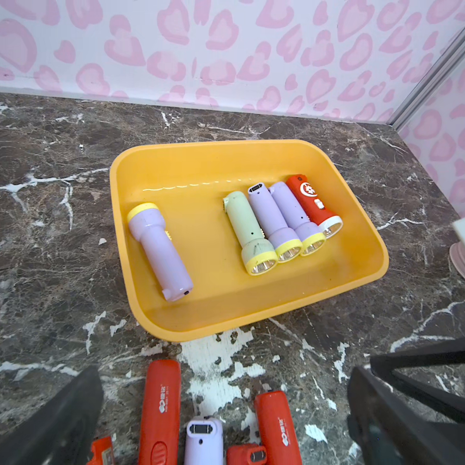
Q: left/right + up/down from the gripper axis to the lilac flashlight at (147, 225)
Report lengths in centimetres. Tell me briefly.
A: You'd move 9.6 centimeters to the left and 5.6 centimeters down.
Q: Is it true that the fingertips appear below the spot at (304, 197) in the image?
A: Yes.
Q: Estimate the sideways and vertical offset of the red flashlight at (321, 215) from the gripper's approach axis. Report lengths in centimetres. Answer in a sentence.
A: The gripper should go 15.4 centimeters to the right and 7.9 centimeters down.
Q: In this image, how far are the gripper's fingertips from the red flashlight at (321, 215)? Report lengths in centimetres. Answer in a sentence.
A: The red flashlight at (321, 215) is located 36.2 centimeters from the end effector's fingertips.
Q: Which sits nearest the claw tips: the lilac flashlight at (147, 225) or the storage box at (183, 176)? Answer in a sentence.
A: Of the lilac flashlight at (147, 225) and the storage box at (183, 176), the one with less distance to the fingertips is the lilac flashlight.
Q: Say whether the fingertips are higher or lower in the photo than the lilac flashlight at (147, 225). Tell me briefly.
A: The fingertips are lower in the photo.
